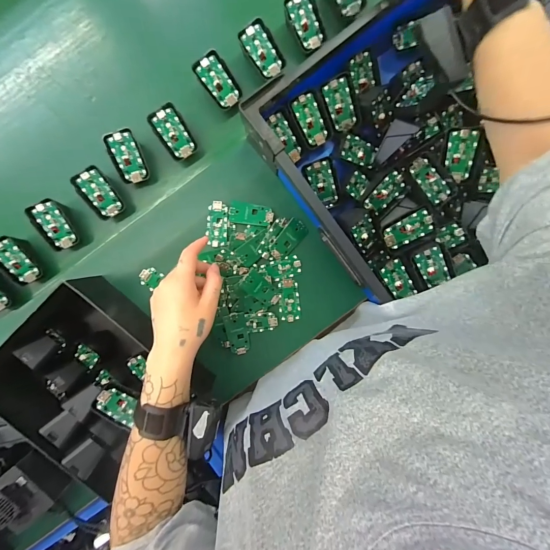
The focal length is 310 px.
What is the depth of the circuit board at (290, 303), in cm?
46.1
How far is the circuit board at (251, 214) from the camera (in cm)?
44.3
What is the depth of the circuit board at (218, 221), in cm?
44.3
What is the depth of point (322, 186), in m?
0.415
